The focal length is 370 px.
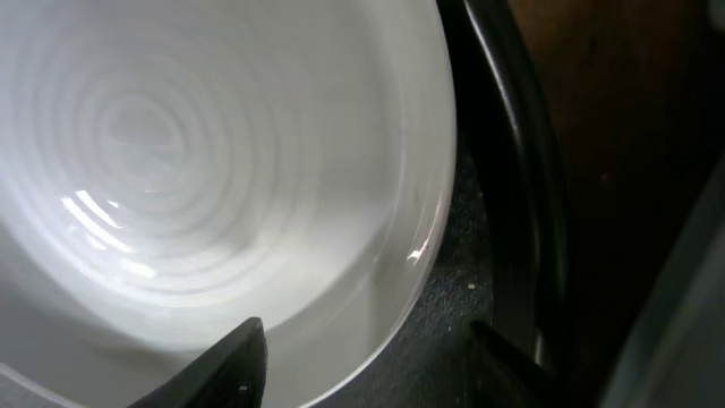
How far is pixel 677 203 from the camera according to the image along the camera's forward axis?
3.91 inches

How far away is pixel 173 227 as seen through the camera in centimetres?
12.2

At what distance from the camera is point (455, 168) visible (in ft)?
0.338

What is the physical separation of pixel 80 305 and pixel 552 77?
0.578 ft

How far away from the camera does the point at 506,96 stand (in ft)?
0.274

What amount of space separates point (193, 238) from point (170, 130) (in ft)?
0.116

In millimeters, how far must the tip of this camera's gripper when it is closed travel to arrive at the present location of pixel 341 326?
18

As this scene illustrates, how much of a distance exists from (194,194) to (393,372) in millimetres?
90

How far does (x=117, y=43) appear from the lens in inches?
4.26

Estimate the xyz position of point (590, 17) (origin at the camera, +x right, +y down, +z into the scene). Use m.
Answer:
(0.059, -0.047, 0.092)

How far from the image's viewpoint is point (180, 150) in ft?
0.375

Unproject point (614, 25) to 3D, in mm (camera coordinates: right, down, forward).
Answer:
(65, -45, 92)

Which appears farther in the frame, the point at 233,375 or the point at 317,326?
the point at 317,326

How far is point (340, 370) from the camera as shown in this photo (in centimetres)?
10.6

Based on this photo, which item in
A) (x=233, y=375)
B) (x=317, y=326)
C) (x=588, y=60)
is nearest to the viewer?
(x=233, y=375)

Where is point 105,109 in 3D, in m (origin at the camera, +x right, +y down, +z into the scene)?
(-0.080, -0.030, 0.114)

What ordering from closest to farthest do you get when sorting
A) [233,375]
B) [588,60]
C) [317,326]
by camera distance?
[233,375]
[588,60]
[317,326]

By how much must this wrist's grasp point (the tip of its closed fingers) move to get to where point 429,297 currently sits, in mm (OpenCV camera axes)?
(23, -5, 22)

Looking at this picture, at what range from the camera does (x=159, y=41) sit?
0.106 m

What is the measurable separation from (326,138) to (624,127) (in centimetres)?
8.1

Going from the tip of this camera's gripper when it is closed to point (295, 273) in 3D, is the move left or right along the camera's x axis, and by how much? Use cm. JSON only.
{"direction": "left", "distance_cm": 2.1}

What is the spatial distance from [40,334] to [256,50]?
13.4 cm

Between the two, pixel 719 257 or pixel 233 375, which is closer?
pixel 233 375

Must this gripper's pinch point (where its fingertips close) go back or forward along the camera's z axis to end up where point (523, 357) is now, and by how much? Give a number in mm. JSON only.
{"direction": "back", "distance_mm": 23}

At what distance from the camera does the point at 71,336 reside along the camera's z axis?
0.454ft

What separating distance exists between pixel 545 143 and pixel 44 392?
0.180 meters
